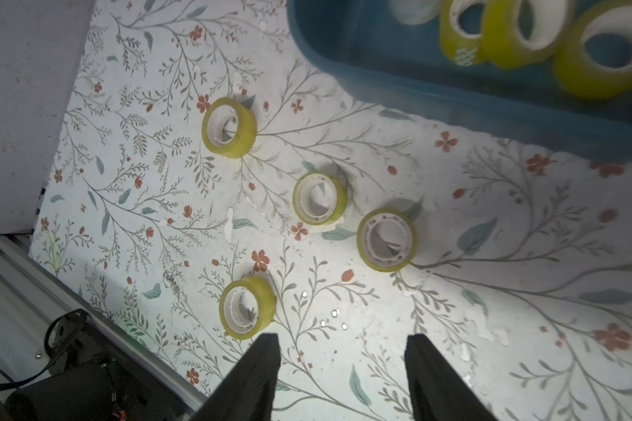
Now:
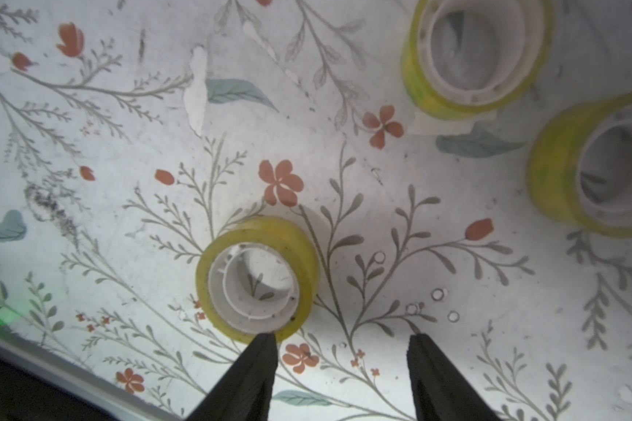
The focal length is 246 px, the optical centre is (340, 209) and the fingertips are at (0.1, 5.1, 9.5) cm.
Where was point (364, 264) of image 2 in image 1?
[298, 298]
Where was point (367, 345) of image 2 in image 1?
[304, 348]
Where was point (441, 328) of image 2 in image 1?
[339, 334]
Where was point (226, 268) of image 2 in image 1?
[231, 303]
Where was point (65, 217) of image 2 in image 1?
[176, 285]
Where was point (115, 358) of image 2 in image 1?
[187, 361]
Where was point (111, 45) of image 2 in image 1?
[200, 211]
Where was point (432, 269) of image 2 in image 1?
[330, 299]
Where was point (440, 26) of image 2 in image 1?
[314, 189]
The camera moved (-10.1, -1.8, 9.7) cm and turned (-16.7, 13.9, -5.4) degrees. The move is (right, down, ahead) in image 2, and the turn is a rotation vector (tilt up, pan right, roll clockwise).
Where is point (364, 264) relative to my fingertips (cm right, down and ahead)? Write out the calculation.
Same point in image 1: (298, 298)
Lens distortion: small
Without the rotation = (298, 298) rotated by (16.7, -13.9, 5.4) degrees = (232, 219)
Shift in x = 232 - 364 = -132 px
Pixels from centre = 232 - 340 = -108 px
Depth = (focal length * move right - pixels from centre * move ahead) / shift = (246 * (-10.1) - (-108) * 9.7) / (-132) = (-2484.6 - (-1047.6)) / (-132) = -1437 / (-132) = 10.9 cm
Right of the camera = (x - centre x) * depth / focal length = (364 - 340) * 10.9 / 246 = 1.1 cm
Down from the camera = (y - centre y) * depth / focal length = (264 - 209) * 10.9 / 246 = 2.4 cm
From the fingertips = (right, down, depth) - fingertips = (1.1, 2.4, 10.9) - (0.1, 5.1, 9.5) = (1.0, -2.7, 1.4) cm
Between the fingers? no
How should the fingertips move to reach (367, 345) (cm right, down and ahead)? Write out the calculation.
Same point in image 1: (304, 348)
Lens distortion: small
Without the rotation = (304, 348) rotated by (16.7, -13.9, 5.4) degrees = (238, 264)
Shift in x = 238 - 367 = -129 px
Pixels from centre = 238 - 340 = -102 px
Depth = (focal length * move right - pixels from centre * move ahead) / shift = (246 * (-10.1) - (-102) * 9.7) / (-129) = (-2484.6 - (-989.4)) / (-129) = -1495.2 / (-129) = 11.6 cm
Right of the camera ≈ 1.3 cm
Down from the camera ≈ 6.0 cm
From the fingertips = (right, down, depth) - fingertips = (1.3, 6.0, 11.6) - (0.1, 5.1, 9.5) = (1.2, 0.9, 2.1) cm
Between the fingers? maybe
